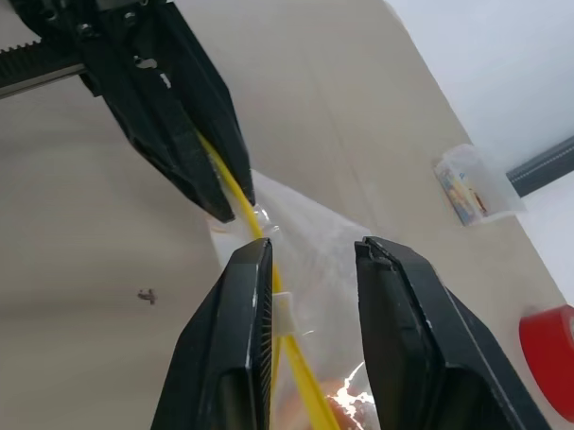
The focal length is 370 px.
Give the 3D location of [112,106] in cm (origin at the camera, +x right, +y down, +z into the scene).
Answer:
(-5.7, -3.5, 11.9)

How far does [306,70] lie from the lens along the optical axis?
40.6 centimetres

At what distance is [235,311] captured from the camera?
6.6 centimetres

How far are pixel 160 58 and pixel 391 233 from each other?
0.878ft

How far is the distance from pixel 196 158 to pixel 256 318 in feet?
0.223

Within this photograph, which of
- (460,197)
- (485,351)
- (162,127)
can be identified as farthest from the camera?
(460,197)

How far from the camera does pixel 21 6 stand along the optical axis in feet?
0.383

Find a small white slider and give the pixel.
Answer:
(285, 315)

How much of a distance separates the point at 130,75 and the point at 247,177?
0.165 ft

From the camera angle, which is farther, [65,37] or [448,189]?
[448,189]

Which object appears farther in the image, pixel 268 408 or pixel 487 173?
pixel 487 173

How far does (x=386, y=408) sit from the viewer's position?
0.229 ft

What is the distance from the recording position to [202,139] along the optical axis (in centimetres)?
12.6

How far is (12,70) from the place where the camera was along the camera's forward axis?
0.119m

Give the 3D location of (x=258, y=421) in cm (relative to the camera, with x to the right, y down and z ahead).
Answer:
(-0.5, 3.6, 6.4)

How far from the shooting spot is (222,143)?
0.124 metres

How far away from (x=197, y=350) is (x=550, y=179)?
2.844 ft

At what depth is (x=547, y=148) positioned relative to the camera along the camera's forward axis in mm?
751
